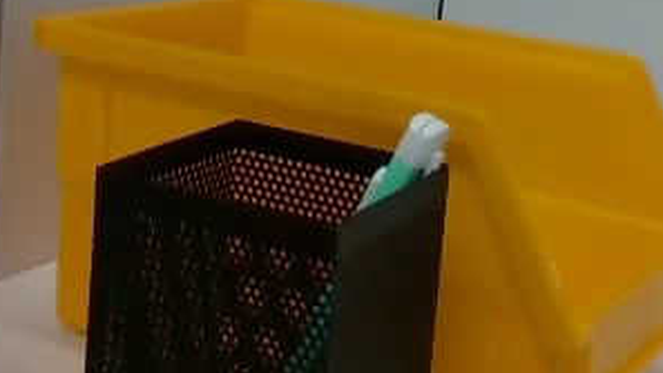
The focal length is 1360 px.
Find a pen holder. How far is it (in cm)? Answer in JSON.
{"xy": [260, 309], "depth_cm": 33.5}
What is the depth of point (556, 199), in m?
0.533
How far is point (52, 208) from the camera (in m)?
0.588
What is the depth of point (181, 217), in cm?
34.2
